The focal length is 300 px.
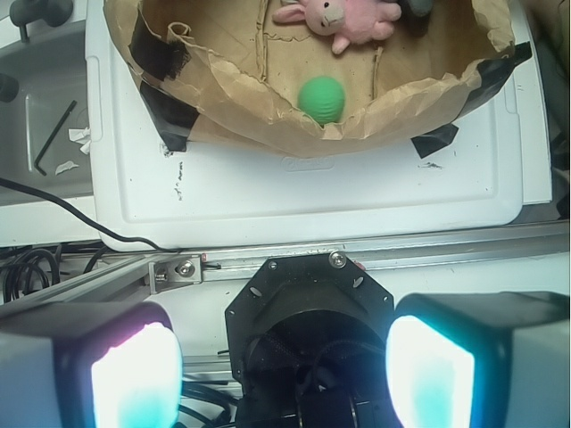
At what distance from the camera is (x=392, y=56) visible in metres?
0.270

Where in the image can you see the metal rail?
(376, 254)

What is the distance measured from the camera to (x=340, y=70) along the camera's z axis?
27.5 centimetres

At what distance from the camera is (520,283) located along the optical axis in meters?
0.297

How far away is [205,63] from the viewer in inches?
6.09

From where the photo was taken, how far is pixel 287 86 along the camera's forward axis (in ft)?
0.904

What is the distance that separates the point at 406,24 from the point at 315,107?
11.7cm

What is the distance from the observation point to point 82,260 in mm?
324

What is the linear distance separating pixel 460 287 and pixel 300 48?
292 mm

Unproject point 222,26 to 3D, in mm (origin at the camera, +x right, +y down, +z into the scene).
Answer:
(-46, -181, 269)

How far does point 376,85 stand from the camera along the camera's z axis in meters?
0.275

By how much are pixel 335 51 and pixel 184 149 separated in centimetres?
17.3

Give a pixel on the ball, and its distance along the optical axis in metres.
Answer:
(321, 98), 0.256 metres

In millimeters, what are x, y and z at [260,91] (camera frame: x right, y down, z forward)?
(-6, -69, 158)

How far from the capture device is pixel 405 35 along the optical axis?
0.262m

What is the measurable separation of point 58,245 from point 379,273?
0.358 m

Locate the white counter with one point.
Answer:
[294,192]
